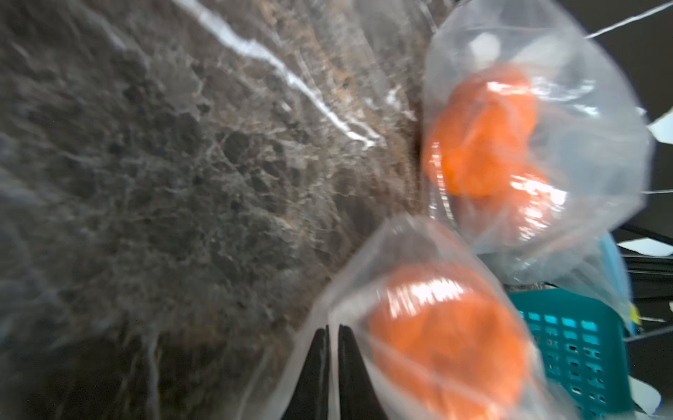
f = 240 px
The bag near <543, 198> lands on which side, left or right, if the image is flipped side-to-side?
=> Left.
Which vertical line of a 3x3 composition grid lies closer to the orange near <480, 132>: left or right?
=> Right.
